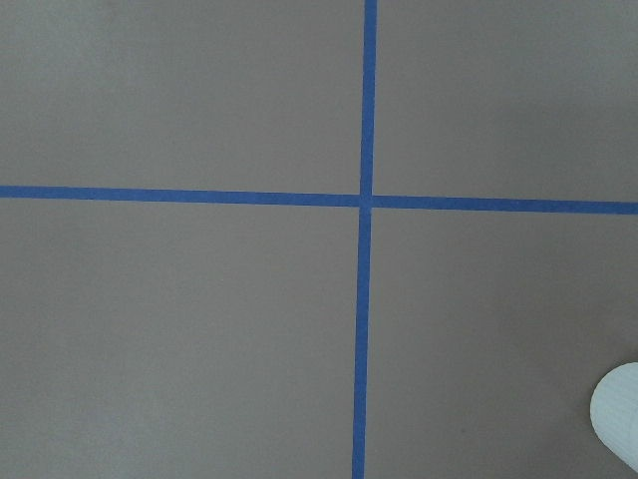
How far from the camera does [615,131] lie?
1.192ft

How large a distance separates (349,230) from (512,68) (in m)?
0.181

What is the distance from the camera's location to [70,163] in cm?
37.8

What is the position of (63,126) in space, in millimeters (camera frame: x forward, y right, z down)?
(378, -210, -95)

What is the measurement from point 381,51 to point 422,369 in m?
0.255

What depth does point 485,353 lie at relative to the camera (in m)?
0.367

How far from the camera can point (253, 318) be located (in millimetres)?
373

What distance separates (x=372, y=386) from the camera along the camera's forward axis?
37.1cm

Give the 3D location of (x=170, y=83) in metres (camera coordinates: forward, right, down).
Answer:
(0.375, -0.120, -0.128)

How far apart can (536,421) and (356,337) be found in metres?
0.157

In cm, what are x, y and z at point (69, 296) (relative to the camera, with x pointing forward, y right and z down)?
(37.9, -20.5, 4.5)

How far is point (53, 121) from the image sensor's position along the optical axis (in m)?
0.379

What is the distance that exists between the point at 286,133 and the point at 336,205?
7.0 cm

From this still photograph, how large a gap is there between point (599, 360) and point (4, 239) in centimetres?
49.0

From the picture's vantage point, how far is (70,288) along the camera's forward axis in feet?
1.242

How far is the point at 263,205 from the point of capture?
37.3 cm

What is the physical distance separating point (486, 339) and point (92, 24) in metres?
0.408

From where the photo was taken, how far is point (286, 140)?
0.372m
